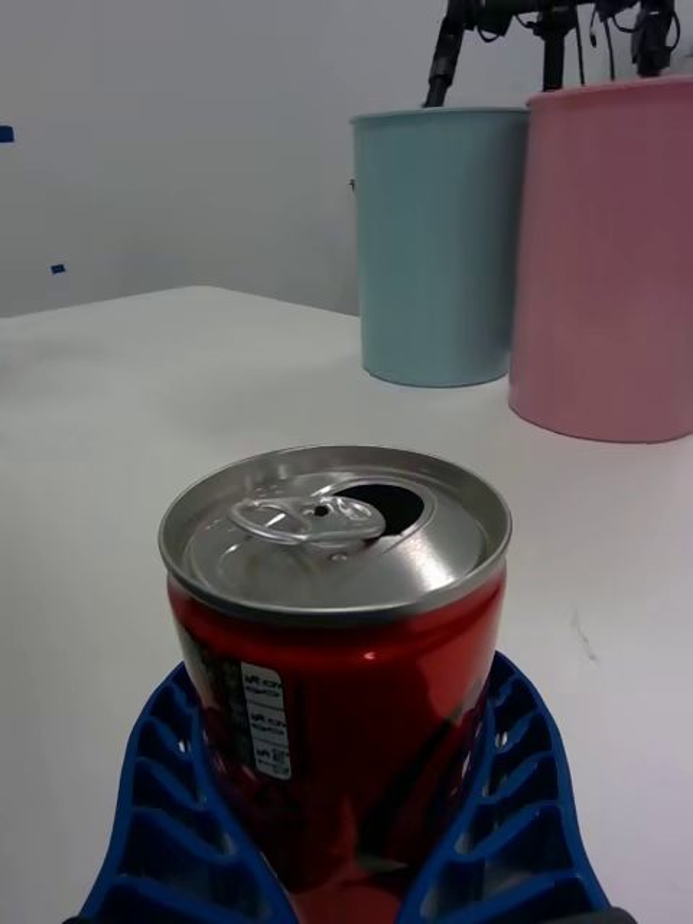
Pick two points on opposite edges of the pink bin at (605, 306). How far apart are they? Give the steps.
Real span ~ 22.1 cm
Edges: (601, 85), (601, 439)
Span in pixels = 439 - 85 = 354 px
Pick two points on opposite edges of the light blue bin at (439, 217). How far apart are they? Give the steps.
Real span ~ 21.9 cm
Edges: (440, 109), (440, 386)
Span in pixels = 386 - 109 = 277 px
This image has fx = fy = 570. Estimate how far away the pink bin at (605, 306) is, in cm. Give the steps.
Depth = focal length * real span / span in pixels = 570 * 22.1 / 354 = 35.6 cm
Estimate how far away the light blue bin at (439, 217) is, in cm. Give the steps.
Depth = focal length * real span / span in pixels = 570 * 21.9 / 277 = 45.1 cm
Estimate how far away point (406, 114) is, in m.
0.42
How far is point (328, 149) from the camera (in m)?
1.73
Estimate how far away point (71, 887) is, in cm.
16.3
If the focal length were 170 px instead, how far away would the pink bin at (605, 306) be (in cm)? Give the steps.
Depth = focal length * real span / span in pixels = 170 * 22.1 / 354 = 10.6 cm
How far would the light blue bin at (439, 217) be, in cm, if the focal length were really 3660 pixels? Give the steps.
Depth = focal length * real span / span in pixels = 3660 * 21.9 / 277 = 289.4 cm
